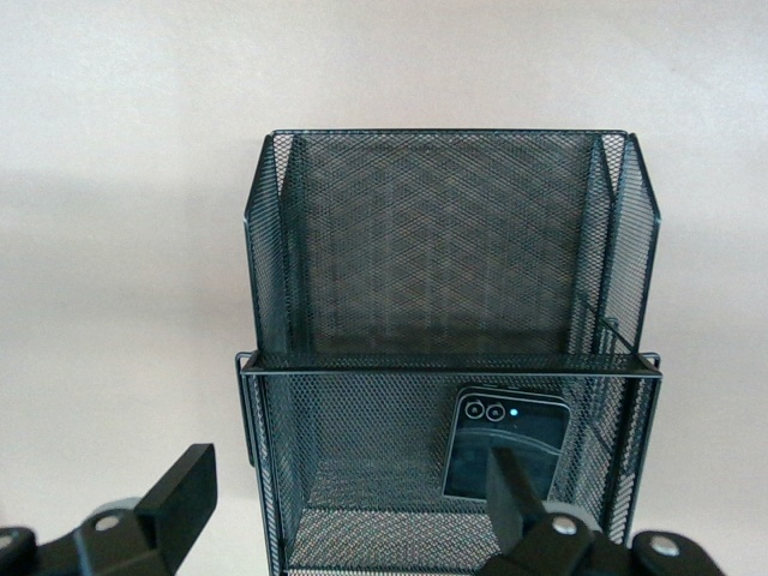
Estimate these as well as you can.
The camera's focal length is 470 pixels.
### How far to the left or right of where the gripper is pointing is the black phone?
right 10.1 cm

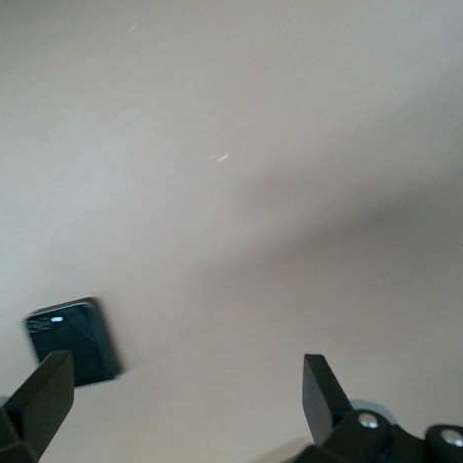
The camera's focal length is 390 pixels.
### How far to the left or right of where the gripper is pointing is the small black phone?
left 12.3 cm

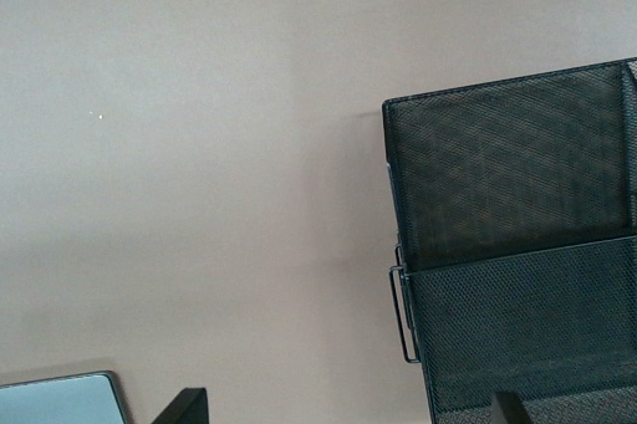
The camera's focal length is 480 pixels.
### How far to the left or right of where the gripper is pointing is the basket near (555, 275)?
right 20.2 cm

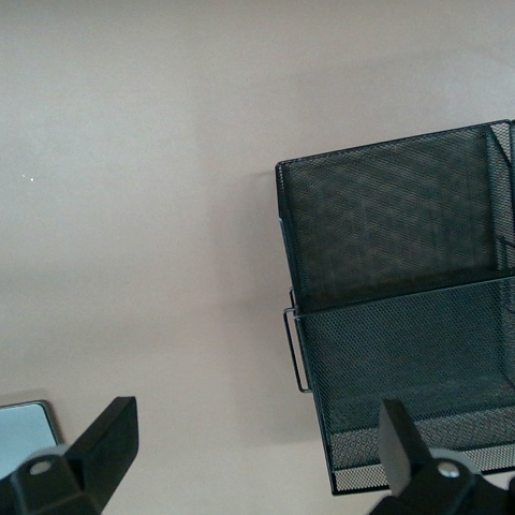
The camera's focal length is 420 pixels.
### How far to the left or right of where the gripper is pointing is the basket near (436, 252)?
right 19.4 cm

